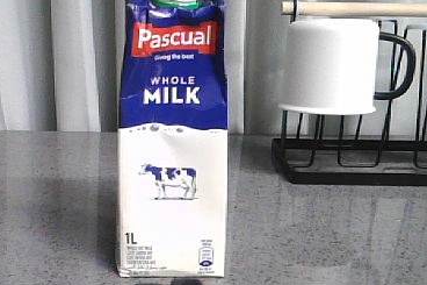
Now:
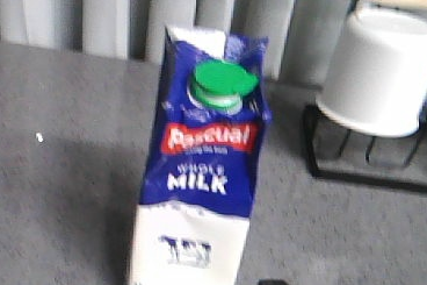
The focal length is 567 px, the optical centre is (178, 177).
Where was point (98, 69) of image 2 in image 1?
[73, 138]
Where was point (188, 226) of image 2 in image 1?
[169, 148]
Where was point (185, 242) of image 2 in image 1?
[169, 170]
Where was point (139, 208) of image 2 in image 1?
[120, 131]
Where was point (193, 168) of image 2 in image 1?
[165, 80]
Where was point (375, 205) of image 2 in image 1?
[355, 193]
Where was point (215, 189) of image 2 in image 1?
[188, 100]
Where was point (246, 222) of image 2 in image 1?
[225, 134]
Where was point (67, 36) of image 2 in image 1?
[43, 125]
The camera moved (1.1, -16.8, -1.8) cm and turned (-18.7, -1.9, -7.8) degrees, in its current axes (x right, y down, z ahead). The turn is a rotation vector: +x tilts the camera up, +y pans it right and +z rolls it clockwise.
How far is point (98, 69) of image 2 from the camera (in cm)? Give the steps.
In image 1: (73, 138)
Lens distortion: small
Corrected for the turn = (73, 138) rotated by (18.7, 1.9, 7.8) degrees = (104, -72)
Parallax in y = -72 - 69 = -141 px
Pixels from centre = -72 - 177 = -249 px
Depth = (focal length * move down - pixels from centre * move ahead) / parallax = (567 * (-16.8) - (-249) * (-1.8)) / (-141) = (-9525.6 - 448.2) / (-141) = -9973.8 / (-141) = 70.7 cm
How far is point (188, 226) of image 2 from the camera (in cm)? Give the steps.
In image 1: (169, 148)
Lens distortion: small
Corrected for the turn = (169, 148) rotated by (18.7, 1.9, 7.8) degrees = (206, -47)
Parallax in y = -47 - 226 = -273 px
Pixels from centre = -47 - 177 = -224 px
Depth = (focal length * move down - pixels from centre * move ahead) / parallax = (567 * (-16.8) - (-224) * (-1.8)) / (-273) = (-9525.6 - 403.2) / (-273) = -9928.8 / (-273) = 36.4 cm
